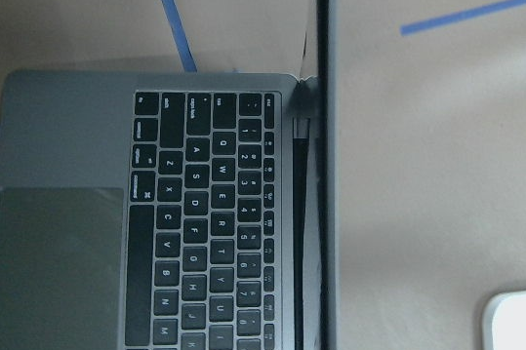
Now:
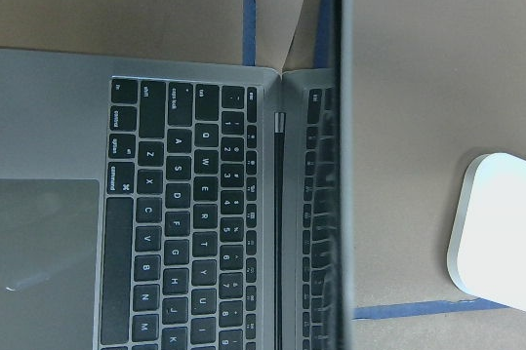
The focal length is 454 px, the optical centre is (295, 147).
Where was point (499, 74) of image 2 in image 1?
[486, 221]
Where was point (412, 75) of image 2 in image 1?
[418, 263]
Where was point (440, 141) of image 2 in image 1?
[459, 310]
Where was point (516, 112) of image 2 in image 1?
[510, 248]
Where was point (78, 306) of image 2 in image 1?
out of view
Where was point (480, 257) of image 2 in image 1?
out of view
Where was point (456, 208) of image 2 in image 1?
out of view
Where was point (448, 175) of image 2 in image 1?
[474, 335]
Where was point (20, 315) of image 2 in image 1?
out of view
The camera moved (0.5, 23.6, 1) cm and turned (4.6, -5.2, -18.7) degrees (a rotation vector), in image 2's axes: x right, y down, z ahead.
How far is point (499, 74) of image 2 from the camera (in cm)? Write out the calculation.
Match in image 1: (486, 221)
Lens distortion: small
Without the rotation = (486, 221) rotated by (-4.6, 5.2, 18.7) degrees = (498, 331)
Parallax in y = 331 - 74 = 257 px
Pixels from centre = 331 - 147 = 184 px
Depth = (focal length * move down - pixels from centre * move ahead) / parallax = (454 * 23.6 - 184 * 1) / 257 = (10714.4 - 184) / 257 = 10530.4 / 257 = 41.0 cm
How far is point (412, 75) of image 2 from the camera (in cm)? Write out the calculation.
Match in image 1: (418, 263)
Lens distortion: small
Without the rotation = (418, 263) rotated by (-4.6, 5.2, 18.7) degrees = (414, 348)
Parallax in y = 348 - 75 = 273 px
Pixels from centre = 348 - 147 = 201 px
Depth = (focal length * move down - pixels from centre * move ahead) / parallax = (454 * 23.6 - 201 * 1) / 273 = (10714.4 - 201) / 273 = 10513.4 / 273 = 38.5 cm
